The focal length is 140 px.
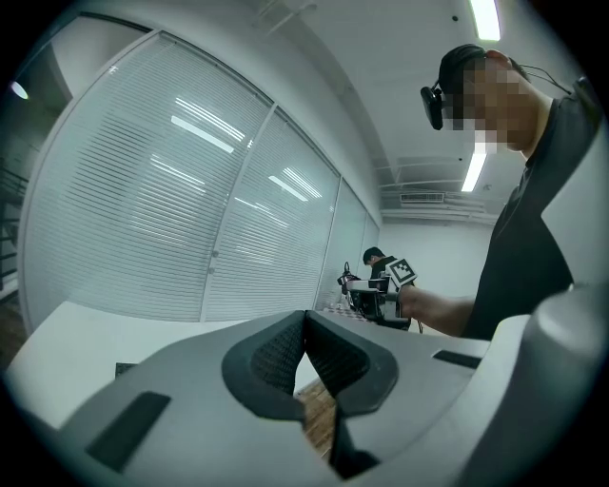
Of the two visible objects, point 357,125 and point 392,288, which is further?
point 357,125

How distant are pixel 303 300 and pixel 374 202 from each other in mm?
2641

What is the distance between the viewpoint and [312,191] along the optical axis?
146.5 cm

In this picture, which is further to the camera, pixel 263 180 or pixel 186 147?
pixel 263 180

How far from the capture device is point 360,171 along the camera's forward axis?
89.72 inches

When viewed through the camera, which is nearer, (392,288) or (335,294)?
(392,288)

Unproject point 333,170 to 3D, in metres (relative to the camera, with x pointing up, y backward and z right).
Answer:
(0.931, -1.729, 0.368)

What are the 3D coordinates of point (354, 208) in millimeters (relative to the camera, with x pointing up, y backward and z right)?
(558, -2272, 816)

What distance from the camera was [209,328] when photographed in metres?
0.722

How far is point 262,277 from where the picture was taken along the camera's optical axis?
1106 millimetres

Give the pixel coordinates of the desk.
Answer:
[86,332]

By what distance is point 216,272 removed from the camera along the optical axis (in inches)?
32.61

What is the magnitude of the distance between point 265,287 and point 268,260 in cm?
23.7

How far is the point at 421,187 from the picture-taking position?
2.870 meters

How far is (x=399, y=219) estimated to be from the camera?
3.484 m

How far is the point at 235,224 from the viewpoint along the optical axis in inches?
35.57

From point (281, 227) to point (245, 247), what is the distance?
0.361 m

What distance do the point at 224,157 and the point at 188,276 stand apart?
769mm
